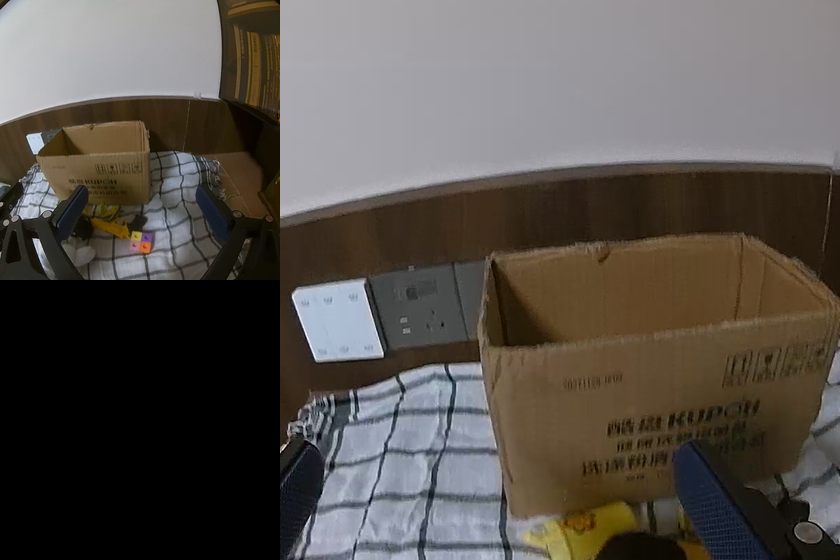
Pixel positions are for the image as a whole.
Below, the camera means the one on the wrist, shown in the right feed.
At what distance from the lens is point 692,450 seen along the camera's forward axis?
99 mm

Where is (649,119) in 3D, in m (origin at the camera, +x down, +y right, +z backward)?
(-0.162, 0.093, -0.407)

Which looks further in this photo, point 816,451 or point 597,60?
point 597,60

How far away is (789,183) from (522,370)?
0.354 meters

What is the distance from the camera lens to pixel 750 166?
1.345 feet

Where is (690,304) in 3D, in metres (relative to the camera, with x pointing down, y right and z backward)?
(0.020, 0.120, -0.383)

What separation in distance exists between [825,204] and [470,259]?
0.396m

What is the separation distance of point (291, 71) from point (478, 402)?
1.293 ft

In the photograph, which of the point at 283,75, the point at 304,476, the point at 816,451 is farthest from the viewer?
the point at 283,75

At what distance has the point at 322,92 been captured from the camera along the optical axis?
0.354 m

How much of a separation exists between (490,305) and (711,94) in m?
0.319

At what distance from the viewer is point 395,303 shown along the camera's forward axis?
40.3 centimetres

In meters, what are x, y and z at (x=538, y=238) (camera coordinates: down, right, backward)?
(-0.039, -0.020, -0.400)

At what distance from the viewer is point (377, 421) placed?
0.379m

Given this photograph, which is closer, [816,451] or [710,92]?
[816,451]

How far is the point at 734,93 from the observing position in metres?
0.402

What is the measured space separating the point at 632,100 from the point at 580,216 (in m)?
0.133

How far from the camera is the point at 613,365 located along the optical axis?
226 millimetres

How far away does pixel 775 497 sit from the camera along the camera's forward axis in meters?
0.271

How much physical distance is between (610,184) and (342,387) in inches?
14.66

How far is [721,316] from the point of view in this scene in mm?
394

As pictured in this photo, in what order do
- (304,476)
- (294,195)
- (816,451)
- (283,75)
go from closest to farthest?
(304,476) < (816,451) < (283,75) < (294,195)
